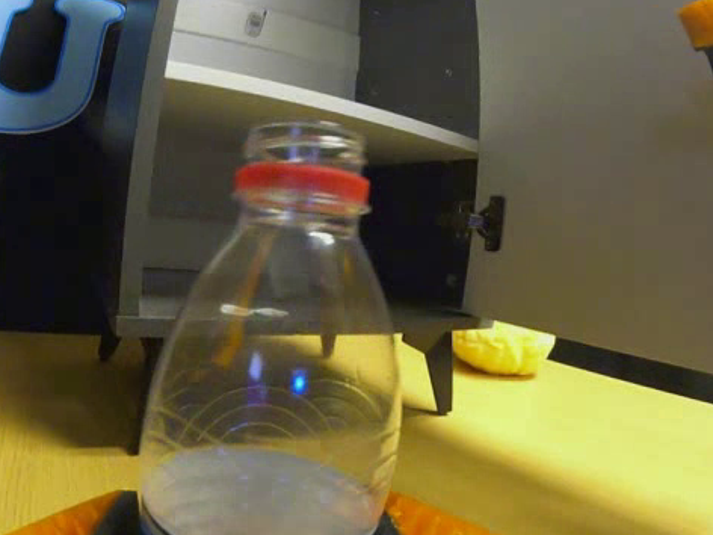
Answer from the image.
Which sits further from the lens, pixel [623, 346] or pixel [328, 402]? pixel [623, 346]
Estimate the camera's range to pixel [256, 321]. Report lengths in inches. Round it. 4
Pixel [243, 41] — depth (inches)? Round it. 24
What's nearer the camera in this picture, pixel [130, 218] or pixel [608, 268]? pixel [130, 218]
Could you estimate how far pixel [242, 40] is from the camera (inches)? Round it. 24
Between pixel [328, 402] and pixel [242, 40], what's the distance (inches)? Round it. 26
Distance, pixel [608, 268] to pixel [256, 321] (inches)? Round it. 15
